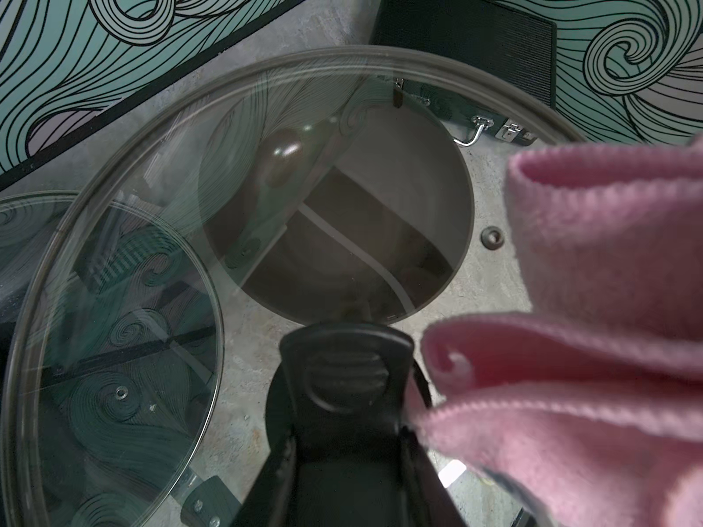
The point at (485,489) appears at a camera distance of 33.7 cm.
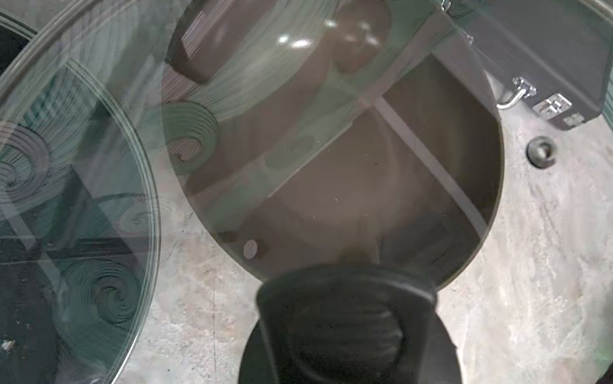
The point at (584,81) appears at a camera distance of 46.1 cm.
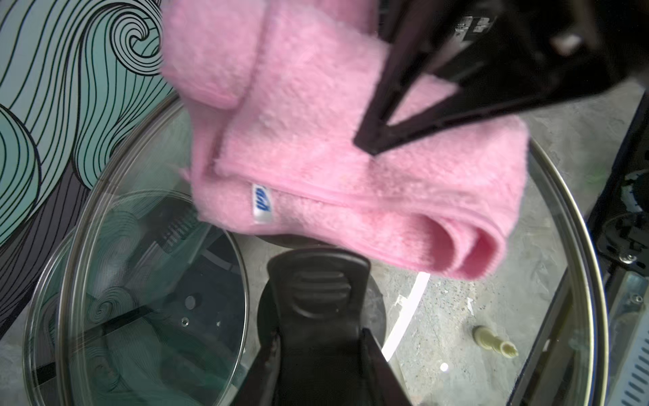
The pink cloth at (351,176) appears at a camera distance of 10.7 cm.
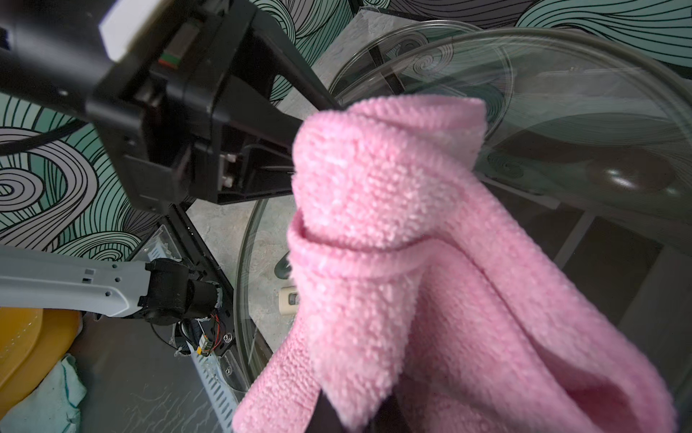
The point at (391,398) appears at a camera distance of 6.4 cm.
